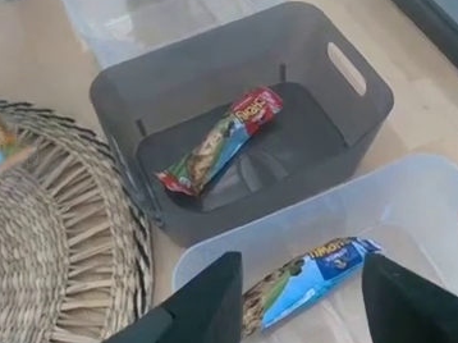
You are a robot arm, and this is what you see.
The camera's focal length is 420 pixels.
Horizontally, is the grey bin seen at (365, 97) to the left or right of the gripper in the frame? right
In the camera image, which side of the red bar seen at (225, 138) is the gripper on: left or right? right
Please say whether the red bar seen at (225, 138) appears left or right of the blue bar seen at (307, 274) in the photo. left
